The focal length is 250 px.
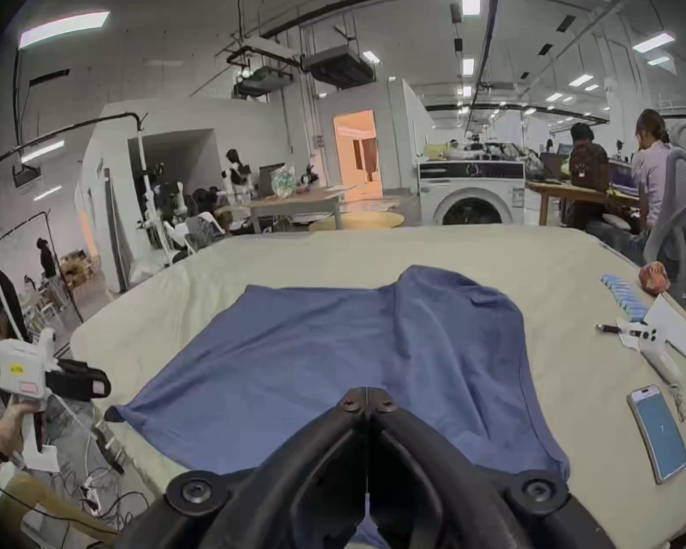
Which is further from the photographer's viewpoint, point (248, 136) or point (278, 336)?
point (248, 136)

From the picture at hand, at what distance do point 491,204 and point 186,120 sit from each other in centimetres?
517.3

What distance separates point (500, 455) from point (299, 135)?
6649 mm

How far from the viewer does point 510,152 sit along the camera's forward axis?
3.876 feet

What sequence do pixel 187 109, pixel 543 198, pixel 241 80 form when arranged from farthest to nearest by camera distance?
pixel 241 80
pixel 187 109
pixel 543 198

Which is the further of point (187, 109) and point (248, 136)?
point (248, 136)

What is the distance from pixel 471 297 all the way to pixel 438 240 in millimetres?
464

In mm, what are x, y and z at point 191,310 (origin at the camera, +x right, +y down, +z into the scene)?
(-421, 96, 599)

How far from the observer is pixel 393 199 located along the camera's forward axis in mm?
5441

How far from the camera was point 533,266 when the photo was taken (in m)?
0.527

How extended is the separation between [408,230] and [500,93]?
8068 millimetres

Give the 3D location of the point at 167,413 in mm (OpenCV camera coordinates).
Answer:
(-283, 214, 286)

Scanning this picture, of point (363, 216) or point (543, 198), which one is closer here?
point (543, 198)

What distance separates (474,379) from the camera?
0.269 metres

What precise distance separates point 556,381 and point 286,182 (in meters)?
1.470

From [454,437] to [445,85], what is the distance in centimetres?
846.1

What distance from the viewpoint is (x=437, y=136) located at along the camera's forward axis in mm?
6456

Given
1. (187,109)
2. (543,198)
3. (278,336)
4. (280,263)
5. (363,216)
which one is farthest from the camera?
(187,109)

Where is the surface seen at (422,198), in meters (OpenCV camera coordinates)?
(0.433, -0.424, 1.276)

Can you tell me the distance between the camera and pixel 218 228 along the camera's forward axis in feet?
7.374

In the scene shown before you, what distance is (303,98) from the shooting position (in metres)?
5.182

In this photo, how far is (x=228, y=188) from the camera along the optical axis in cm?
351.6

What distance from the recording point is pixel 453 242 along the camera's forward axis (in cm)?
78.9
